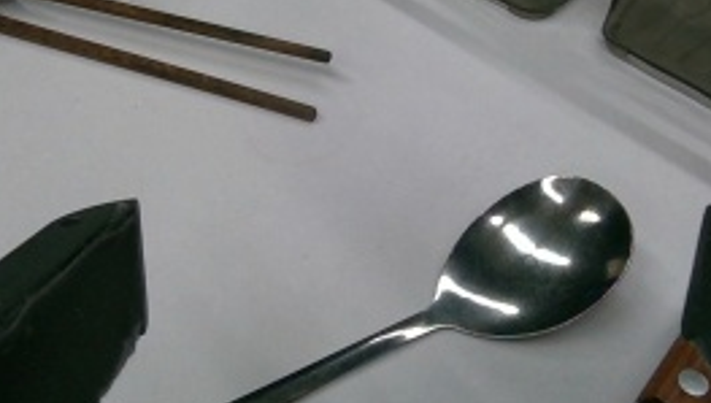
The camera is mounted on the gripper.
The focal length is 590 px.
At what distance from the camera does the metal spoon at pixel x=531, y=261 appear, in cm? Approximately 14.4 cm.
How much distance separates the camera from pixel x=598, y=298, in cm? Maybe 13.9 cm.
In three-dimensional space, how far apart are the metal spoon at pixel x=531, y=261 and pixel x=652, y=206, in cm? Best guess: 4.9 cm.
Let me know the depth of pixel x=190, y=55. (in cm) I'd say 21.9 cm.
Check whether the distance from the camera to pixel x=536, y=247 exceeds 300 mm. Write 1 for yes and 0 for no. 0
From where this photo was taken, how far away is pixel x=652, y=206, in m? Close to 0.167 m.
